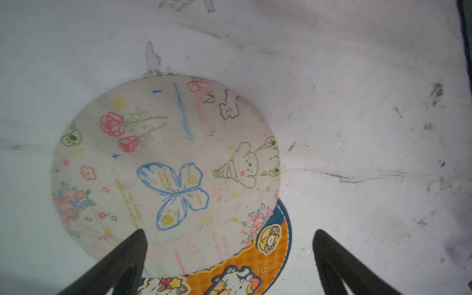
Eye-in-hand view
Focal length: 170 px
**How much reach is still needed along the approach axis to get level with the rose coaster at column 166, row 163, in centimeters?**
4.9 centimeters

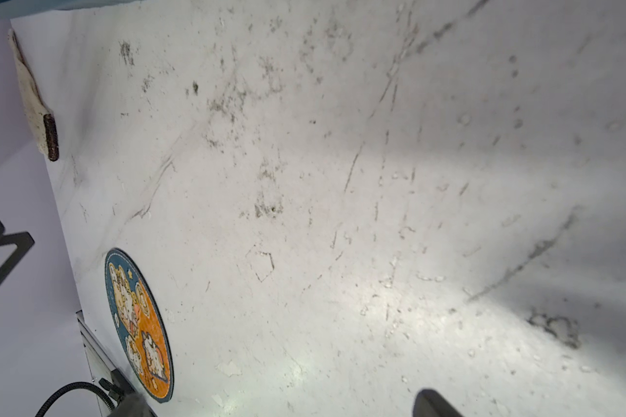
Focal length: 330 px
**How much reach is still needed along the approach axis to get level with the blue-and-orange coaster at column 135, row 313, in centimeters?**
23.8 centimeters

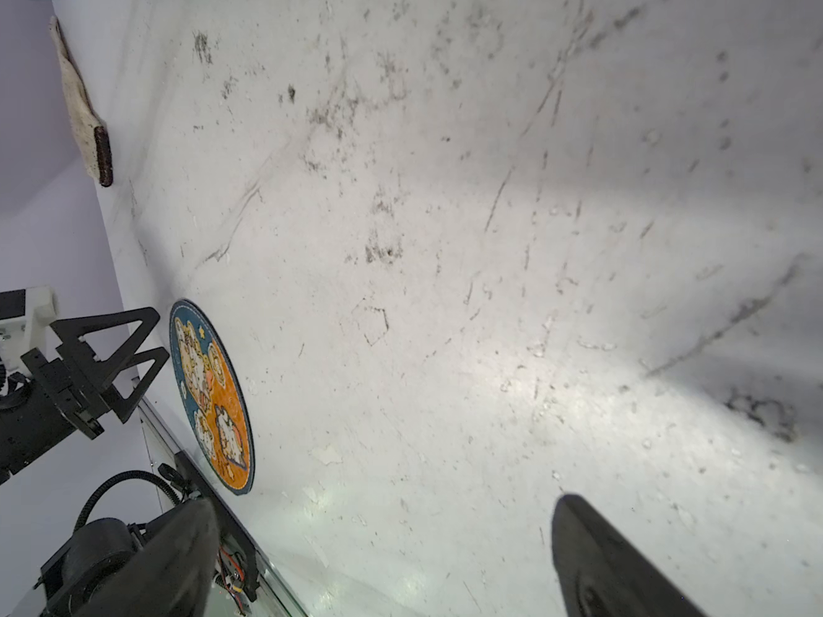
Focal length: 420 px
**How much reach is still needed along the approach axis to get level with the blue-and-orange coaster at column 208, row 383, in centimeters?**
24.4 centimeters

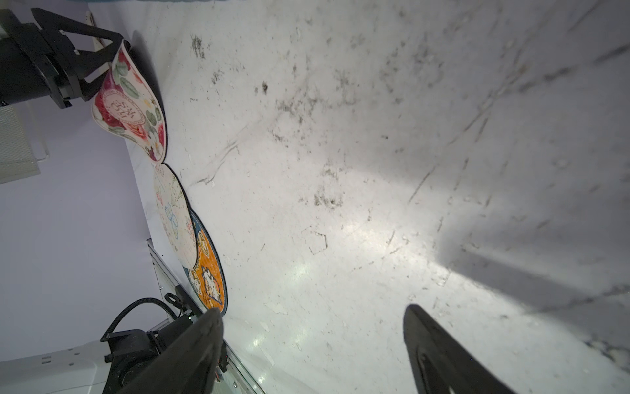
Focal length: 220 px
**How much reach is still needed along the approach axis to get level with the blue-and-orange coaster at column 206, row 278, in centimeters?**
18.8 centimeters

